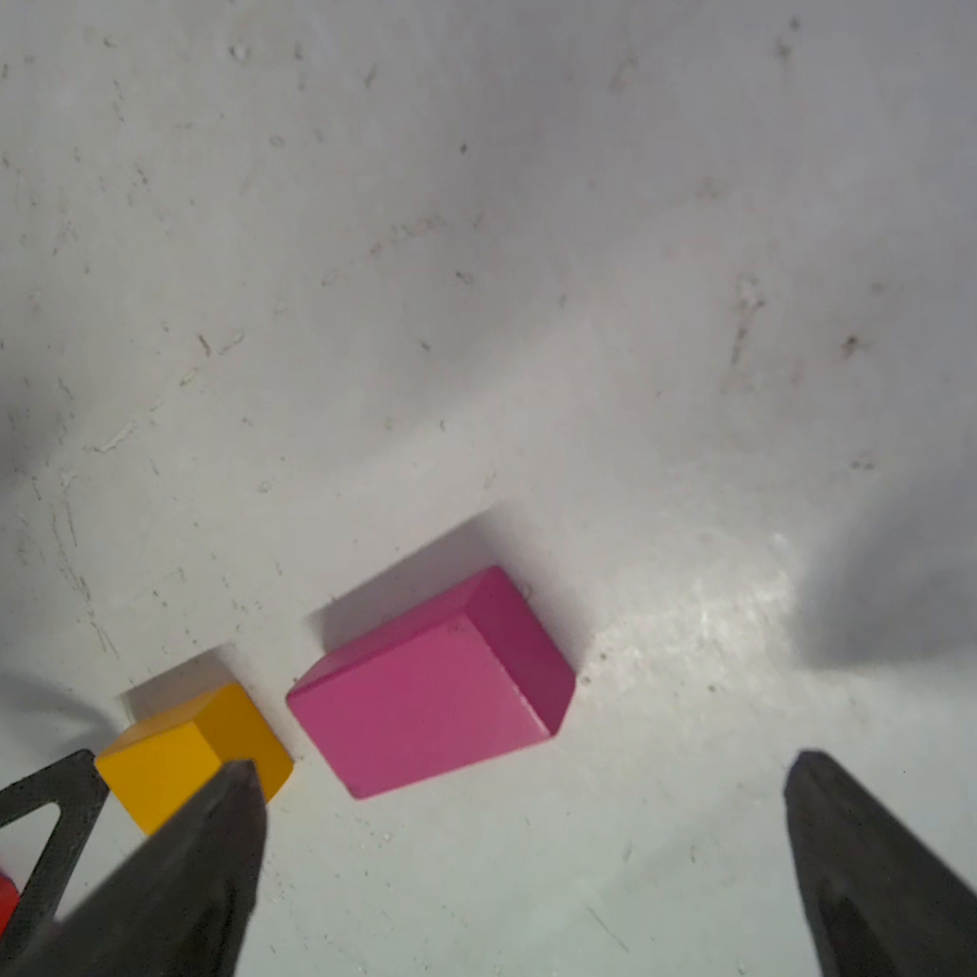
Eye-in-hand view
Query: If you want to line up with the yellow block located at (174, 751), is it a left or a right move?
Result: left
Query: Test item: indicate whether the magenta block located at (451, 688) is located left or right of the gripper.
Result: left
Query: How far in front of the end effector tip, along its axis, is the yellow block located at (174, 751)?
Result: about 0.053m
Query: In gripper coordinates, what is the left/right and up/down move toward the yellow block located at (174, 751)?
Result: left by 0.093m, down by 0.060m
